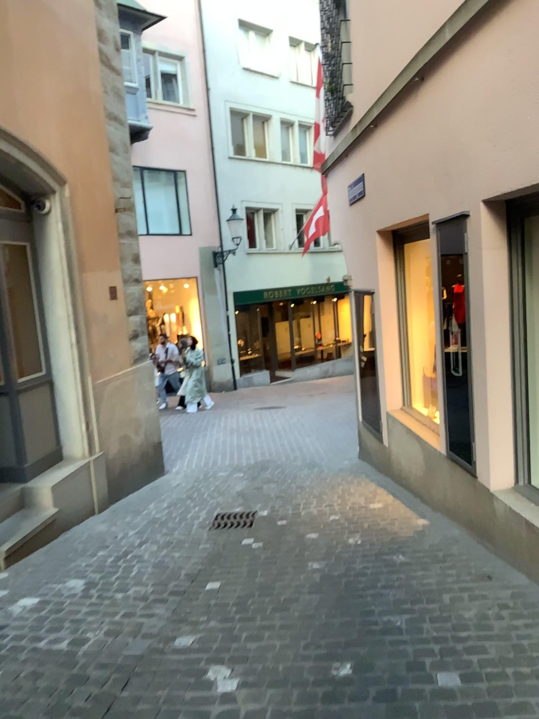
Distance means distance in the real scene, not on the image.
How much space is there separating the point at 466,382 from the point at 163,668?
270cm

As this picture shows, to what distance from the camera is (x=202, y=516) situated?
495 centimetres

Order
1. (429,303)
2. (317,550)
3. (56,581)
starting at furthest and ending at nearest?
(429,303) → (317,550) → (56,581)

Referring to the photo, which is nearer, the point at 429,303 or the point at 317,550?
the point at 317,550

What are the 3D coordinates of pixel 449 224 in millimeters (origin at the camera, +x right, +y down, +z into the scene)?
(1248, -875, 4148)

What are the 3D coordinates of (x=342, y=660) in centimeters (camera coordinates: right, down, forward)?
(31, 130, 253)

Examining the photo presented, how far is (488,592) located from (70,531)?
3.14 metres

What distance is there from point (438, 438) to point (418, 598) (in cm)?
168

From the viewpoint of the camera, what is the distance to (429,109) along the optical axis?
4113 mm

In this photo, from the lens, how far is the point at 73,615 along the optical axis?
318 cm

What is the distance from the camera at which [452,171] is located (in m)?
3.76

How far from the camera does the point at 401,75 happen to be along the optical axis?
4430 millimetres

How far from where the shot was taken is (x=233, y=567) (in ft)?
12.5

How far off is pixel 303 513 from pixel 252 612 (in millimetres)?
1735

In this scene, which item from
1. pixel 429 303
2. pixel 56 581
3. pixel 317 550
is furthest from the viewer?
pixel 429 303

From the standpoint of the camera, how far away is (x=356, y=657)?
2.54 meters

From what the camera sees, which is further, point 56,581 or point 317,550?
point 317,550

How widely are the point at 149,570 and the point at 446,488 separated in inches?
87.5

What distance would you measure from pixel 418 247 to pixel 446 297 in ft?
2.28

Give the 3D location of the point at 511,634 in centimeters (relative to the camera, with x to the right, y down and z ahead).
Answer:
(105, 123, 261)

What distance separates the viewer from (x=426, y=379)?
4605 millimetres

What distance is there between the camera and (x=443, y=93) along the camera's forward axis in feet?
12.6
